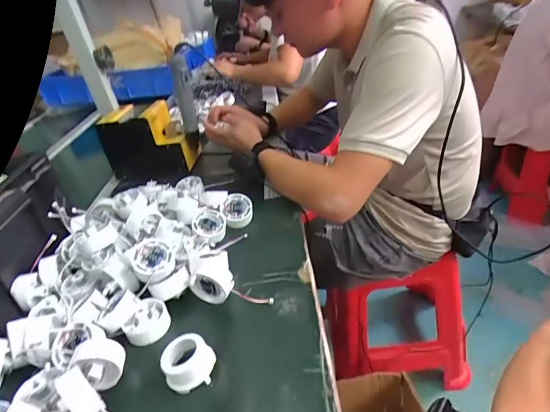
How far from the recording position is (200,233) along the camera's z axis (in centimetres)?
58.2

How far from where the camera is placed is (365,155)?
55.9 centimetres

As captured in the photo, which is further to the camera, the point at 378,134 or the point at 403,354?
the point at 403,354

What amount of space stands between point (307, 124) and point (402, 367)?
0.896 metres

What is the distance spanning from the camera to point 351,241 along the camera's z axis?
2.666ft

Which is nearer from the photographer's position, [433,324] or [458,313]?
[458,313]

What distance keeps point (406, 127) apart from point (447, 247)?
1.175 feet

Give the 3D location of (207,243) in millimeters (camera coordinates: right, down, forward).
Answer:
(-103, 57, 564)

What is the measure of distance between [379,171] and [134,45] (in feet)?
4.990

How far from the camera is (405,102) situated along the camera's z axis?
56.1cm

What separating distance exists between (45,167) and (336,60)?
577 millimetres

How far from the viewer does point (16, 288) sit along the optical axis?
51.8cm

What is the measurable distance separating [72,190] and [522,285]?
2.246m

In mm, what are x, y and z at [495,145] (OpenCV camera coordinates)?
(891, -244, 1496)

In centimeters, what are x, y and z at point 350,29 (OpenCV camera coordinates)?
(13.1, -30.5, 63.8)

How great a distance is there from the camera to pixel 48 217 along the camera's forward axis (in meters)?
0.588

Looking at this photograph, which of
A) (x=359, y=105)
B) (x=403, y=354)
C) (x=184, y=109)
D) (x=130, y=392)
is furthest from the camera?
(x=403, y=354)

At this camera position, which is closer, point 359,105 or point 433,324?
point 359,105

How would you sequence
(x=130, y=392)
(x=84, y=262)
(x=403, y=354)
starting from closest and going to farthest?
(x=130, y=392) < (x=84, y=262) < (x=403, y=354)

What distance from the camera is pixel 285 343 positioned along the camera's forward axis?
0.413 meters

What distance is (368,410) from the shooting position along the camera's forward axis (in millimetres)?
910

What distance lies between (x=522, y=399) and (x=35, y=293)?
580 millimetres

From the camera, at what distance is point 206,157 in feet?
2.977
